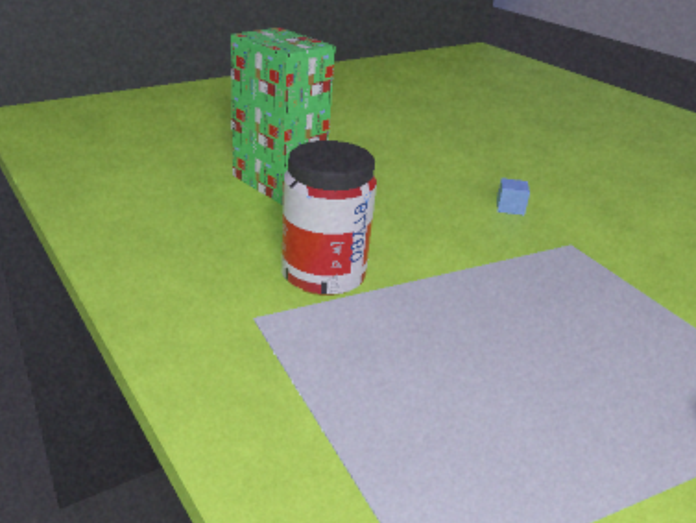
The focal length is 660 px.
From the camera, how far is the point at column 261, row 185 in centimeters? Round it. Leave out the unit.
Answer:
72
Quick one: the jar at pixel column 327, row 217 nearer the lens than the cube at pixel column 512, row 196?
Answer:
yes
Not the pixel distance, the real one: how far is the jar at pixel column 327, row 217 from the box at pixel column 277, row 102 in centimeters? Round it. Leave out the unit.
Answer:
19
